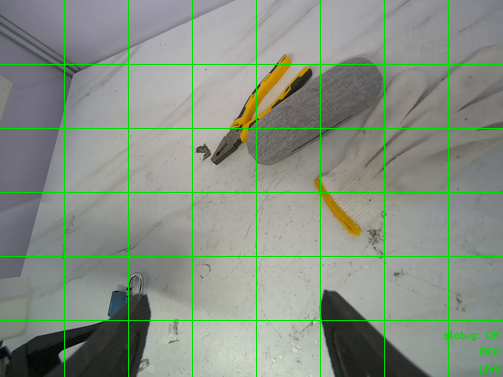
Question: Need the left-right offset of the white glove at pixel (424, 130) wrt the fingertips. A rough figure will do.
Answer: 19 cm to the right

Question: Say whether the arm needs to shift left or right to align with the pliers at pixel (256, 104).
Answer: right

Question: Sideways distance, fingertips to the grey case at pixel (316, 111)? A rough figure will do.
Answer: 10 cm to the right

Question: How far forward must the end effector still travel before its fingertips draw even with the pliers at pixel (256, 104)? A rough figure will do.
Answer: 26 cm

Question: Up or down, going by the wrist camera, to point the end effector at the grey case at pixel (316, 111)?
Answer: up

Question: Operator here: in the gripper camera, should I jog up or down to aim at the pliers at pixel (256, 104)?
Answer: up

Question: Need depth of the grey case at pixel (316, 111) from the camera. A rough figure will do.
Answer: 24 cm

